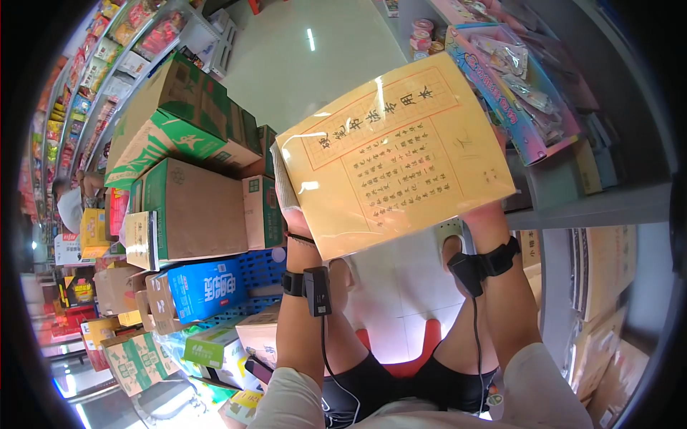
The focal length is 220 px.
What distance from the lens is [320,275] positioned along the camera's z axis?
282mm

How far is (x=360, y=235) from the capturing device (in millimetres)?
265

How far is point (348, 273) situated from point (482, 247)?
2.054 feet

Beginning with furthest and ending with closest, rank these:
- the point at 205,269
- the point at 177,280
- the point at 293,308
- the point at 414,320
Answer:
the point at 414,320, the point at 205,269, the point at 177,280, the point at 293,308

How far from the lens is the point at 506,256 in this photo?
0.788ft

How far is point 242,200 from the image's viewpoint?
0.648 metres

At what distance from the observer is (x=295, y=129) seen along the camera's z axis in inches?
10.57

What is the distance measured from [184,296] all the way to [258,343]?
31.4 cm

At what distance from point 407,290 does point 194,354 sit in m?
0.901

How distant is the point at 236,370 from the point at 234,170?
0.685m

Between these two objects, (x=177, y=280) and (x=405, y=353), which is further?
(x=405, y=353)

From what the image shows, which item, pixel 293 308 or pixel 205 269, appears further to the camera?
pixel 205 269

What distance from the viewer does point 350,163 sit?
0.252m

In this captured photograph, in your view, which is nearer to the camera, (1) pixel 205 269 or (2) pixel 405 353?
(1) pixel 205 269

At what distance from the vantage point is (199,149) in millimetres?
446

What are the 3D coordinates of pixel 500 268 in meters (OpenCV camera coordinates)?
(0.199, 0.060, 0.244)

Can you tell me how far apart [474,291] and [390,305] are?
65.0cm

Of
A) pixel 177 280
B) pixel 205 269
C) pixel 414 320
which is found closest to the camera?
pixel 177 280

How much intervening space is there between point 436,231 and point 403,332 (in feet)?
1.486

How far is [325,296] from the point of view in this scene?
0.940ft

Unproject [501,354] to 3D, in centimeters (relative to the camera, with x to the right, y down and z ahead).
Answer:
(23.1, 20.3, 23.7)

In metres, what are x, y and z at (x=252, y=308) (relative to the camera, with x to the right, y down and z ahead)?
(-0.500, 0.422, 0.960)

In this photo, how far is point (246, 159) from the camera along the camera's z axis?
0.630m
